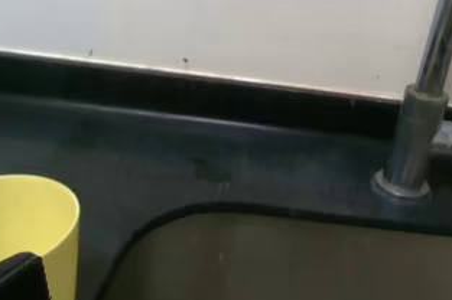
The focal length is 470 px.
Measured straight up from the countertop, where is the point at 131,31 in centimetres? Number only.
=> 8.4
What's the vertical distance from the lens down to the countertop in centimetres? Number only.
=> 24.5
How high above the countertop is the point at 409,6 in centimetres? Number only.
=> 14.2
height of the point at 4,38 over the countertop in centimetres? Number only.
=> 6.1
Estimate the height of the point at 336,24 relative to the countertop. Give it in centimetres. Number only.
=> 11.6
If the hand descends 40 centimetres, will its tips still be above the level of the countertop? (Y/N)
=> N
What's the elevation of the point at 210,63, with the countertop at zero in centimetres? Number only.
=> 5.9
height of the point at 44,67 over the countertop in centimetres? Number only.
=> 4.1
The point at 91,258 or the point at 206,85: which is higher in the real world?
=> point at 206,85
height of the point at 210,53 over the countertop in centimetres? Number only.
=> 7.0
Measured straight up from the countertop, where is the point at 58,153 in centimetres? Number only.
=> 0.0
